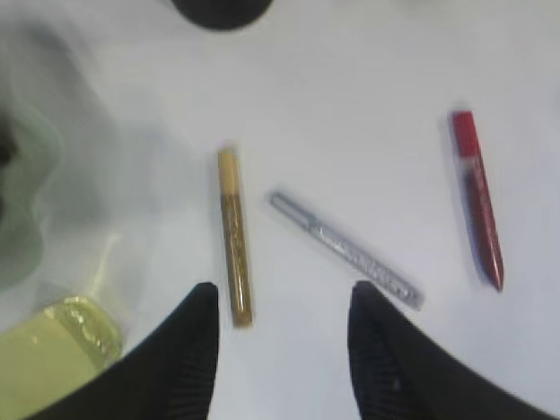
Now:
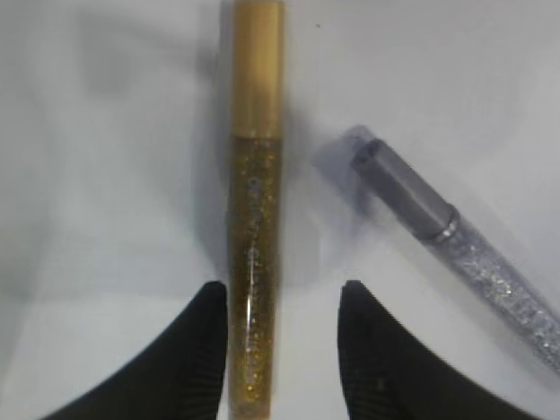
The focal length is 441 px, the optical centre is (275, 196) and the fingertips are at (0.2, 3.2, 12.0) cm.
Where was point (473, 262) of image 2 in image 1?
[321, 234]
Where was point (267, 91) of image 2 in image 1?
[231, 183]
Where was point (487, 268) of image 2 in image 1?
[330, 237]
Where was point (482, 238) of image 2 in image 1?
[325, 225]
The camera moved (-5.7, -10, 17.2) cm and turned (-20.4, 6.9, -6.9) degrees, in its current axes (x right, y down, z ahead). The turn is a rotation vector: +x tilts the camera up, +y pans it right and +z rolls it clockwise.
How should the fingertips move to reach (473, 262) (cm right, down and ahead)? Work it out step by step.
Same point in image 1: (321, 234)
Lens distortion: small
Corrected for the turn = (321, 234) rotated by (20.4, -6.9, 6.9) degrees = (273, 77)
Shift in x = 273 - 473 = -200 px
Pixels from centre = 273 - 275 = -2 px
Depth = (focal length * move right - pixels from centre * move ahead) / shift = (441 * (-5.7) - (-2) * 17.2) / (-200) = (-2513.7 - (-34.4)) / (-200) = -2479.3 / (-200) = 12.4 cm
Right of the camera = (x - centre x) * depth / focal length = (473 - 275) * 12.4 / 441 = 5.6 cm
Down from the camera = (y - centre y) * depth / focal length = (262 - 196) * 12.4 / 441 = 1.9 cm
From the fingertips = (right, down, depth) - fingertips = (5.6, 1.9, 12.4) - (0.2, 3.2, 12.0) = (5.4, -1.3, 0.4) cm
Is that point where the fingertips would close? no
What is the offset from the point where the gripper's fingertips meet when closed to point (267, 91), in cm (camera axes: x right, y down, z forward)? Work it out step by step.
Same point in image 1: (231, 183)
Lens distortion: small
Corrected for the turn = (231, 183) rotated by (20.4, -6.9, 6.9) degrees = (182, 6)
Shift in x = 182 - 267 = -85 px
Pixels from centre = 182 - 275 = -93 px
Depth = (focal length * move right - pixels from centre * move ahead) / shift = (441 * (-5.7) - (-93) * 17.2) / (-85) = (-2513.7 - (-1599.6)) / (-85) = -914.1 / (-85) = 10.8 cm
Right of the camera = (x - centre x) * depth / focal length = (267 - 275) * 10.8 / 441 = -0.2 cm
Down from the camera = (y - centre y) * depth / focal length = (91 - 196) * 10.8 / 441 = -2.6 cm
From the fingertips = (right, down, depth) - fingertips = (-0.2, -2.6, 10.8) - (0.2, 3.2, 12.0) = (-0.4, -5.8, -1.2) cm
Is that point where the fingertips would close? no
